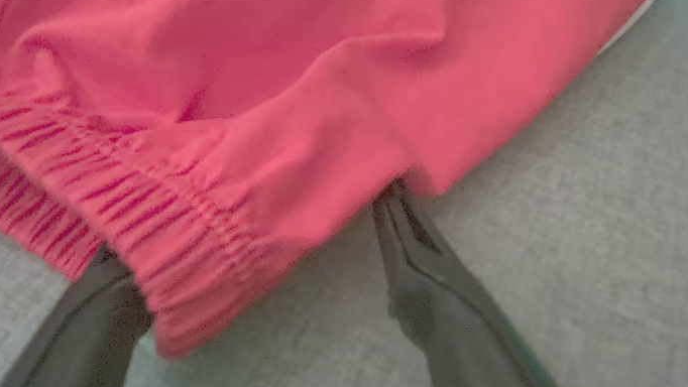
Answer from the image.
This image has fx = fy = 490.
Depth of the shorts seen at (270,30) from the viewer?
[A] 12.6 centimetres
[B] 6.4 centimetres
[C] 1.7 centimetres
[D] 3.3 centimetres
A
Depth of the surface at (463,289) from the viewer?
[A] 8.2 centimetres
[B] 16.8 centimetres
A
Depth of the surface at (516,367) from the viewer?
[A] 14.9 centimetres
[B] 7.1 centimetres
B
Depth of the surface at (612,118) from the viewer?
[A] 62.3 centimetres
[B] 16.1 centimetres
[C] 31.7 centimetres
B
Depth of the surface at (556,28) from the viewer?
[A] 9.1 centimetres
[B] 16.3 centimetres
B
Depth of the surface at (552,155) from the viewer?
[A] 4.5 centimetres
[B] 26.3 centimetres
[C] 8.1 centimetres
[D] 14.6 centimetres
D
